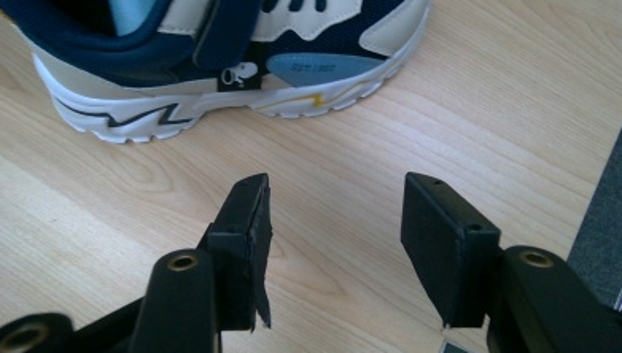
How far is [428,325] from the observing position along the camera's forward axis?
0.192 meters

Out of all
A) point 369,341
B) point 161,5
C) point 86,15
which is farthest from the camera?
point 369,341

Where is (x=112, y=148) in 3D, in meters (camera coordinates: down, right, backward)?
(-0.017, -0.121, -0.208)

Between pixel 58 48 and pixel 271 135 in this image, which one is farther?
pixel 271 135

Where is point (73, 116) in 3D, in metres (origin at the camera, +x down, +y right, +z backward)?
(-0.033, -0.129, -0.186)

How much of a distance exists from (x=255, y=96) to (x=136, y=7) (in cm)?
6.9

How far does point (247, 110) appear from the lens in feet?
0.707

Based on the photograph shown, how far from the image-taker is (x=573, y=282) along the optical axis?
6.2 cm

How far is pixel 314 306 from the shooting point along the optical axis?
193 mm

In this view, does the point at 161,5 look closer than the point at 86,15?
Yes

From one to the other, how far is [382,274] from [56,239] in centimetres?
18.8

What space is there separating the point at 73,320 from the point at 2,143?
4.56 inches

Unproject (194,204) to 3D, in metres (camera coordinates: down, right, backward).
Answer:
(0.016, -0.068, -0.203)

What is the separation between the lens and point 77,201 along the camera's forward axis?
0.659 ft

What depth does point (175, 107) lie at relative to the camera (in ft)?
0.618

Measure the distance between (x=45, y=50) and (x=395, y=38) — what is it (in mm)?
165

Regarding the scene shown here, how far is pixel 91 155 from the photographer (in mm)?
207

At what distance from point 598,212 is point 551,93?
661 millimetres

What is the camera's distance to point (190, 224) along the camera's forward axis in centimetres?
20.0

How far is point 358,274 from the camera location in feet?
0.646

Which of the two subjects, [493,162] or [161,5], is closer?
[161,5]

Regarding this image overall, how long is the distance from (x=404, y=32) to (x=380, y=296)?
14.8 cm

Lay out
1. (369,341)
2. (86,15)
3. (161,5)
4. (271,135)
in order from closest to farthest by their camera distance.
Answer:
(161,5)
(86,15)
(369,341)
(271,135)
